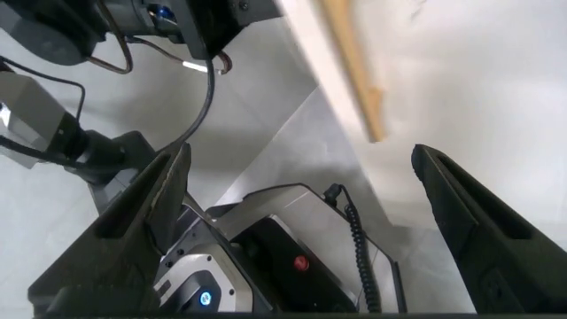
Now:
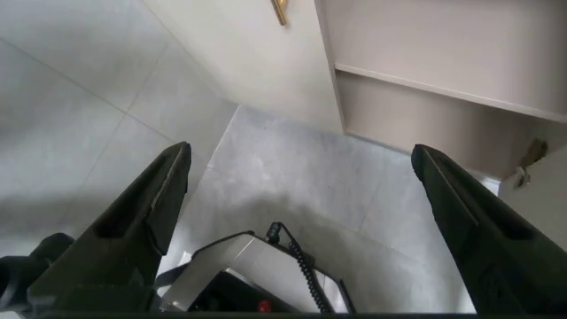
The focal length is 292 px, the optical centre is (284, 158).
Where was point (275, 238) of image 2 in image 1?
[333, 201]
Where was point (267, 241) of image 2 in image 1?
[323, 199]
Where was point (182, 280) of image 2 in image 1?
[229, 216]
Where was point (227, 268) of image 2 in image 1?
[273, 215]
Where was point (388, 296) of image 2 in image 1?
[449, 297]
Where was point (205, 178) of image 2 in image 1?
[276, 129]
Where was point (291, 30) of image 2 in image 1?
out of view
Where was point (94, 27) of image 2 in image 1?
out of view
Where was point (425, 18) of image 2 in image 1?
out of view
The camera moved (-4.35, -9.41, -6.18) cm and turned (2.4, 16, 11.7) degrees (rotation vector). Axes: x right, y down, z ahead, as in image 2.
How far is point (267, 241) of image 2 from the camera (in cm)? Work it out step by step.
In image 1: (323, 199)
Lens distortion: small
Corrected for the turn = (323, 199) rotated by (-2.4, -16, -11.7) degrees = (250, 211)
Parallax in y = 211 - 241 = -30 px
Pixels from centre = 211 - 158 = 53 px
Depth = (focal length * move down - pixels from centre * move ahead) / parallax = (292 * (-9.41) - 53 * (-6.18)) / (-30) = (-2747.72 - (-327.54)) / (-30) = -2420.18 / (-30) = 80.7 cm
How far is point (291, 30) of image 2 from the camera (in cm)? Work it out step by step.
In image 1: out of view, so can't triangulate
Estimated depth ≈ 38.9 cm
